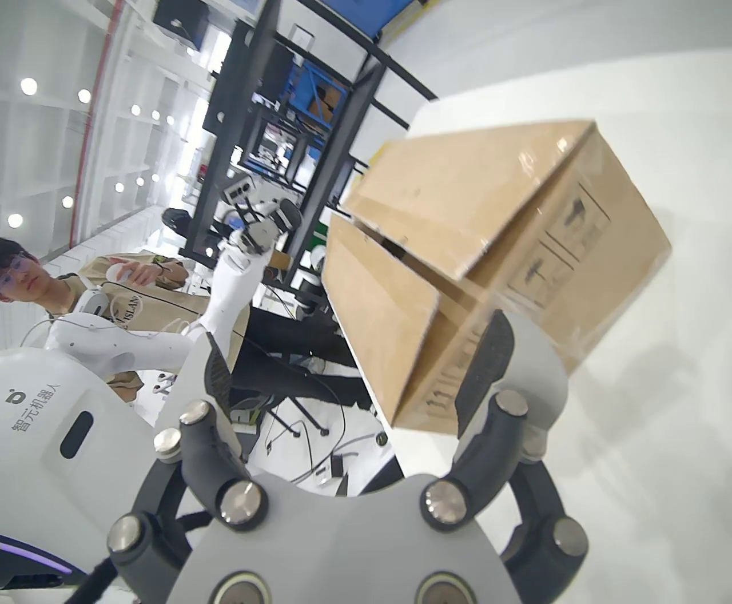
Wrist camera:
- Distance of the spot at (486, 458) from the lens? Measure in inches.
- 2.5 in from the camera.
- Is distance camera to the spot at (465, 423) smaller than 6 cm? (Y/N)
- N
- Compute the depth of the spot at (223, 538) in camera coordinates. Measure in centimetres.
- It's roughly 5.0 cm from the lens.
